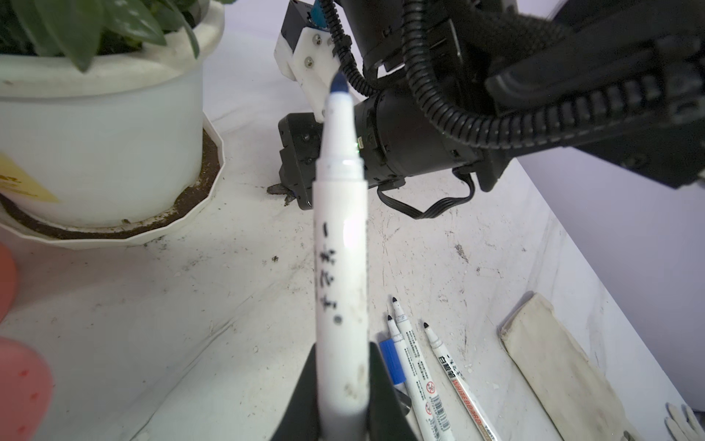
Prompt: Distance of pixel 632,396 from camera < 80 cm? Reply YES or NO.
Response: YES

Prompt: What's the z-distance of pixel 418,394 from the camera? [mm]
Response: About 220 mm

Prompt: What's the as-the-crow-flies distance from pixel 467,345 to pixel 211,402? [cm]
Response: About 25.7 cm

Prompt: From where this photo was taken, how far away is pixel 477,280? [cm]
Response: About 33.8 cm

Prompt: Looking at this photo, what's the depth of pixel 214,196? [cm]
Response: About 23.9 cm

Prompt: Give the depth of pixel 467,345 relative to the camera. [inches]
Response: About 11.1 in

